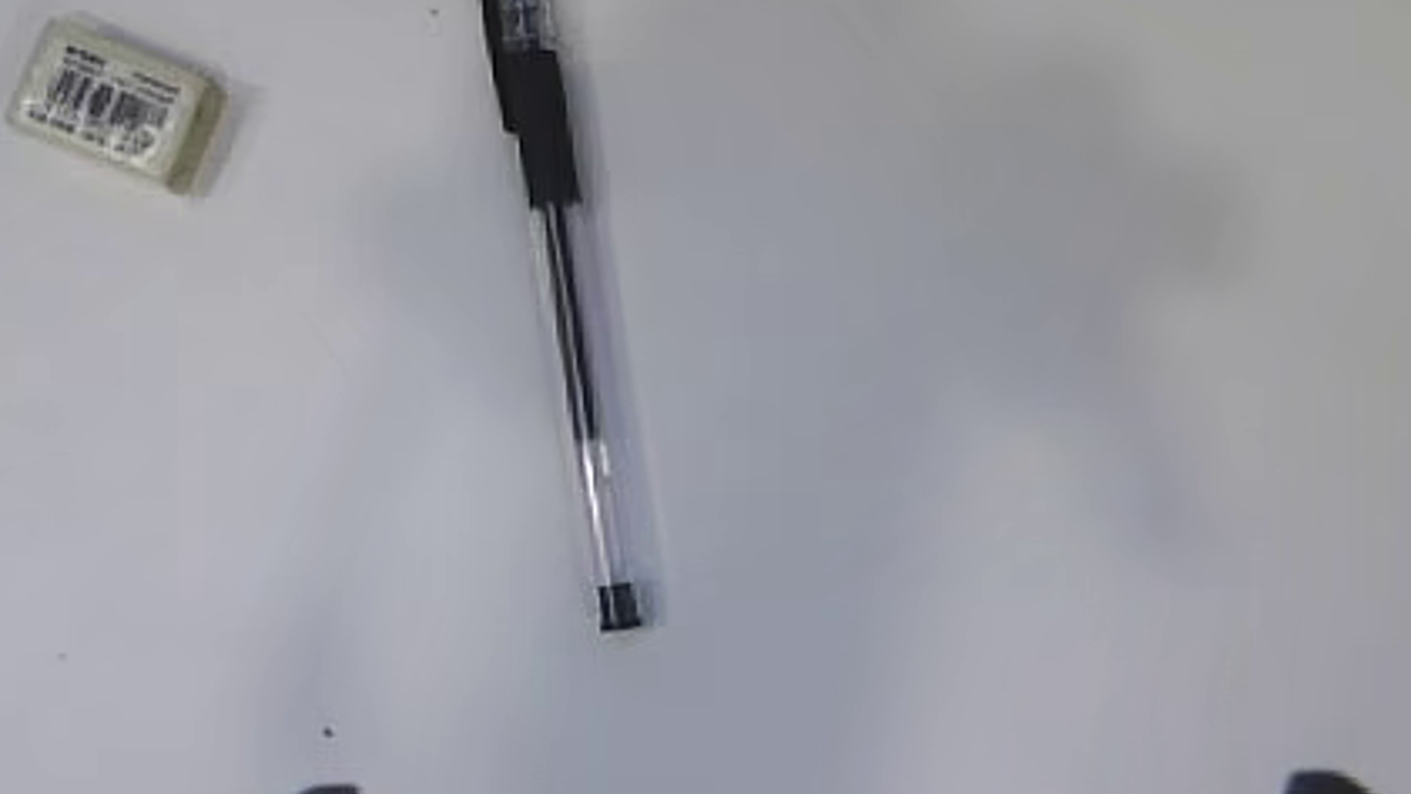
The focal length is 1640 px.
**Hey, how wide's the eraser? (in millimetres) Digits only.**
24

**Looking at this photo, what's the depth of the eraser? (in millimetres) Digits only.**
313

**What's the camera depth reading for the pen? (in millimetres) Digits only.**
319

